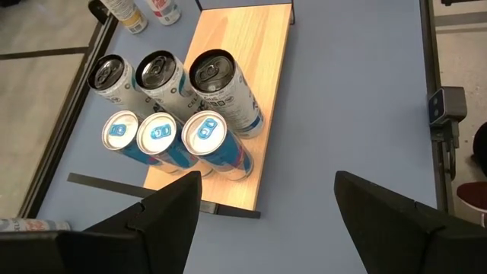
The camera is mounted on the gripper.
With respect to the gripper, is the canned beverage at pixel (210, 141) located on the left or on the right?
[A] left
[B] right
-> A
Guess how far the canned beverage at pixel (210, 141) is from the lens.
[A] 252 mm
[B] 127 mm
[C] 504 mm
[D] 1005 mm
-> A
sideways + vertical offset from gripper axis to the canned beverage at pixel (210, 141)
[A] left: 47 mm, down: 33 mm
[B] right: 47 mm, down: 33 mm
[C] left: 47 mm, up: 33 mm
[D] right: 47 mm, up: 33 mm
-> A
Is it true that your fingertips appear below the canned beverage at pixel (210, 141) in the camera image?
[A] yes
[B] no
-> A
